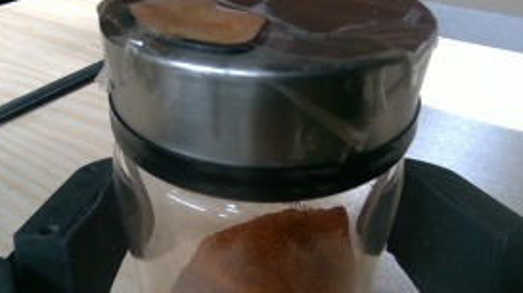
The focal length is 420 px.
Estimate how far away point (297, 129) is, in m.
0.060
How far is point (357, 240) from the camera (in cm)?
7.6
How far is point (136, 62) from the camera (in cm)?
6.1
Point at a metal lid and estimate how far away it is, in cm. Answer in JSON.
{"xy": [295, 100], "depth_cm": 5.8}
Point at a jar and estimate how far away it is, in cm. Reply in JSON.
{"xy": [265, 113], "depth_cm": 5.9}
